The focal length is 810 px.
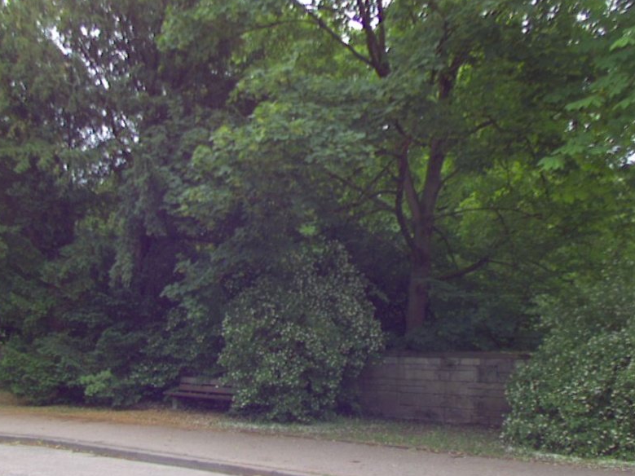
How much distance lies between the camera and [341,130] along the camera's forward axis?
425 inches

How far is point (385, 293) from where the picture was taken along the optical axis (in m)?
17.2

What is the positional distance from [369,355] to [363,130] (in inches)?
212

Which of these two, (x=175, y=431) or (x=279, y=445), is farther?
(x=175, y=431)

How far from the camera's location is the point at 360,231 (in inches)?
707

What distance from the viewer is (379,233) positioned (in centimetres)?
1753

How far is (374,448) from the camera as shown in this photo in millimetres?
11685

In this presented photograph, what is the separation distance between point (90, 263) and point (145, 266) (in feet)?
4.86

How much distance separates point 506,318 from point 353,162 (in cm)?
600

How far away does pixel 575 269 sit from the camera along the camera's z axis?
17.0m

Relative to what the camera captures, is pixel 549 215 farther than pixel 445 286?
Yes

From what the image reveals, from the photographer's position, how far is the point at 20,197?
16417 millimetres

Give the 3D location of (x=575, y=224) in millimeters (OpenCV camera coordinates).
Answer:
(5047, -217, 17108)

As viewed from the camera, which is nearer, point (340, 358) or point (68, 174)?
point (340, 358)

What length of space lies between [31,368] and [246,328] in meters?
5.40

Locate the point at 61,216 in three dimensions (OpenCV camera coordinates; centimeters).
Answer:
(-553, -48, 1716)

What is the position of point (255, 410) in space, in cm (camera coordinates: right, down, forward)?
(-118, 322, 1545)

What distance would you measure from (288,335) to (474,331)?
4085 millimetres

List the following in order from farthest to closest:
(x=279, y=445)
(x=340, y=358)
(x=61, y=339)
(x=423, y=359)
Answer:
(x=61, y=339), (x=423, y=359), (x=340, y=358), (x=279, y=445)

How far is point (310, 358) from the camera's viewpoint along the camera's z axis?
13.9m

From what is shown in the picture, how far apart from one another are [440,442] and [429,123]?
15.6ft

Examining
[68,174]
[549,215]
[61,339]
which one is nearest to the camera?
[61,339]

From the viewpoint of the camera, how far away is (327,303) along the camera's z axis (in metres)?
14.8
